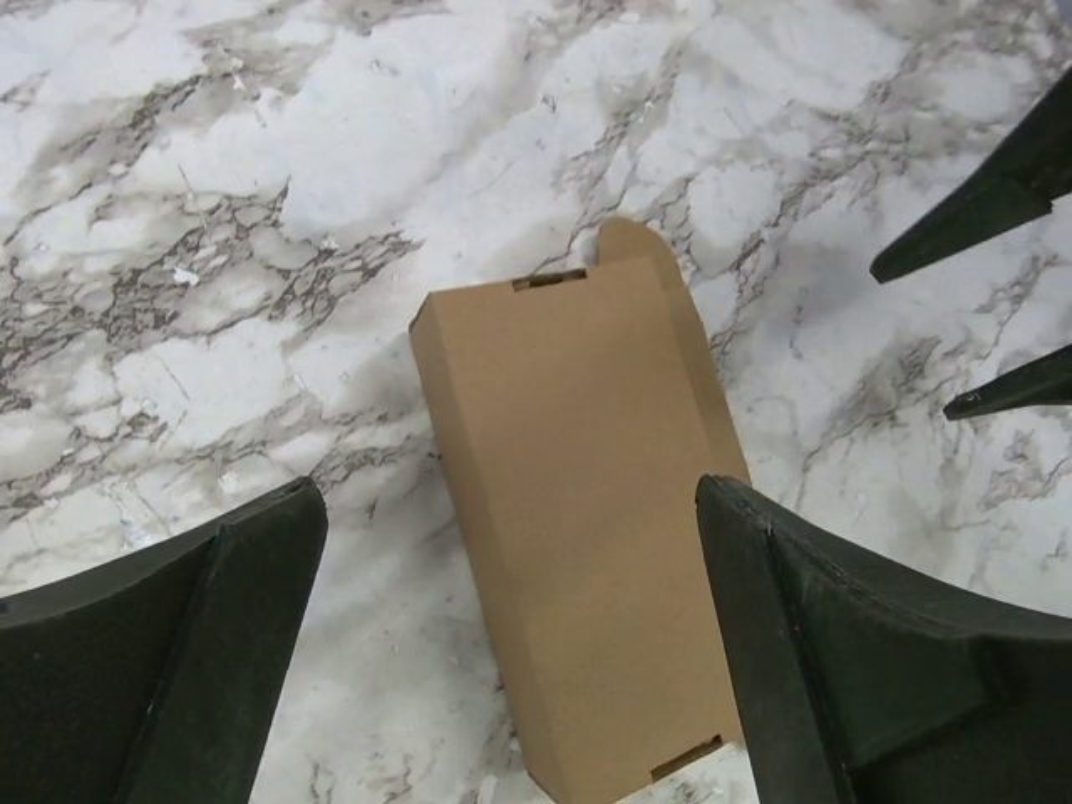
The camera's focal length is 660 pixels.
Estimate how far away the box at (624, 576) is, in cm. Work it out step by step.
Physical span ≈ 17.7 cm
Opposite edges: (542, 276), (676, 765)
Span in the image = sqrt((676 - 542)^2 + (765 - 276)^2) = 507 px
Depth = focal length * physical span / span in the image = 660 * 17.7 / 507 = 23.0 cm
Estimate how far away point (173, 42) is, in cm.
26.0
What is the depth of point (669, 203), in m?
0.332
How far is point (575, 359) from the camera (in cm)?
23.7
